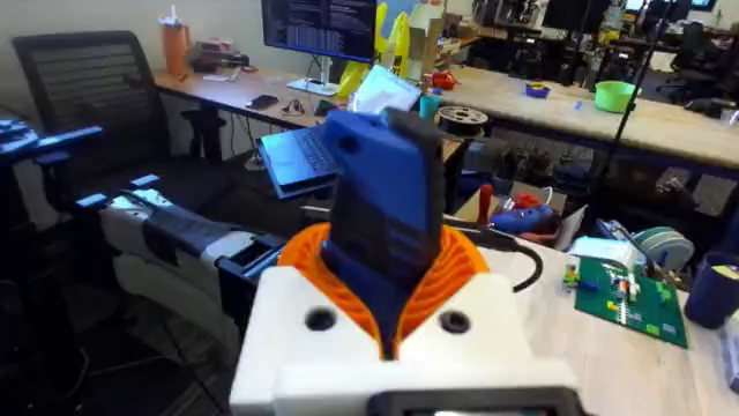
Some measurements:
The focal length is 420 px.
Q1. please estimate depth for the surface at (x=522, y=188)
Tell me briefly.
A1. Roughly 4.0 feet.

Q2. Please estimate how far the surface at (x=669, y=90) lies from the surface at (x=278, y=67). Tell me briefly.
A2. ~18.0 feet

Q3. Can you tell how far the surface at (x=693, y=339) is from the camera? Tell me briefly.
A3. About 2.1 feet.

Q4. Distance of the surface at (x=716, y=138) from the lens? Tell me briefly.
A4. About 6.5 feet from the camera.

